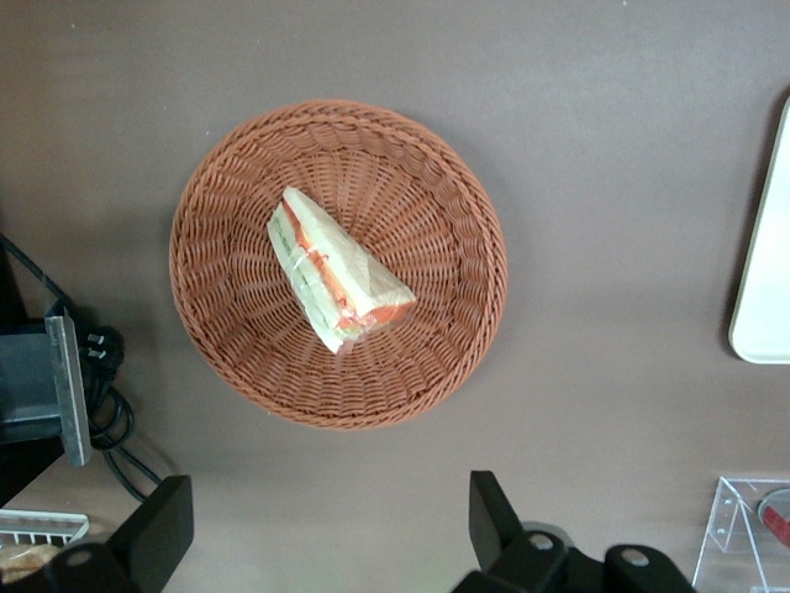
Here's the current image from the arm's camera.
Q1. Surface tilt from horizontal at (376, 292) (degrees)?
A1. 86 degrees

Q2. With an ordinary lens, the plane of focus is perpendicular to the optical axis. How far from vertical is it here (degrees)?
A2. 72 degrees

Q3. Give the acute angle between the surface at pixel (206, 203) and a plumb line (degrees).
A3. 29 degrees

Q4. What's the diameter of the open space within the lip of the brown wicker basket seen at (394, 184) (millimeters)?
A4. 275 millimeters

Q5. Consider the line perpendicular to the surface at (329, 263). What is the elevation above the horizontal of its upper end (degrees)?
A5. 48 degrees

